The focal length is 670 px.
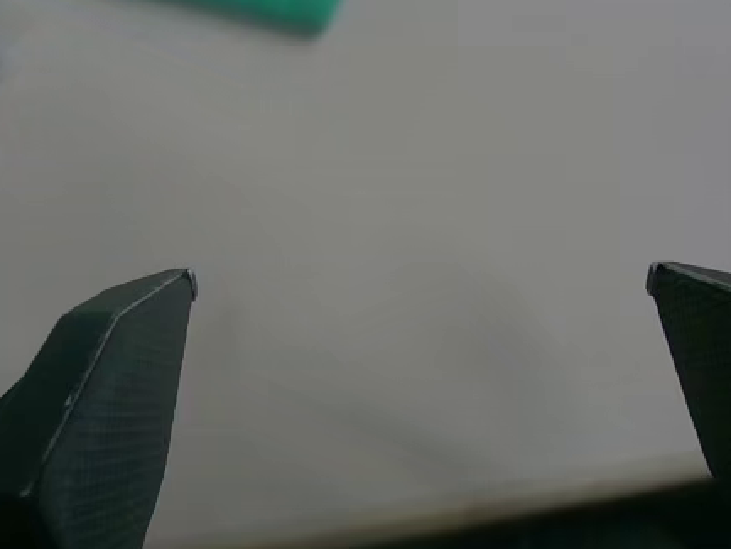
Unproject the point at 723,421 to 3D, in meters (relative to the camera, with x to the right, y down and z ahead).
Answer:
(0.044, 0.018, 0.084)

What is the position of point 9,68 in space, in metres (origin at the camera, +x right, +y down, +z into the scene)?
(-0.084, -0.049, 0.151)

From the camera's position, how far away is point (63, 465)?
0.060 m

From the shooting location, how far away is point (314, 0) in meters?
0.187

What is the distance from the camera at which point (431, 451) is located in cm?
12.0

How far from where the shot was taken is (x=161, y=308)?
8.5cm

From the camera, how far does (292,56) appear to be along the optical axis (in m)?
0.171

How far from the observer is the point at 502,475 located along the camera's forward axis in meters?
0.119

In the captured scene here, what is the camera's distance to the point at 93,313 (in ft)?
0.240

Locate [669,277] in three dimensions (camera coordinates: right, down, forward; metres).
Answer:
(0.043, 0.000, 0.096)

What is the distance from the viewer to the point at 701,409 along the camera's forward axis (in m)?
0.091

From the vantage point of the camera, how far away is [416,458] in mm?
119
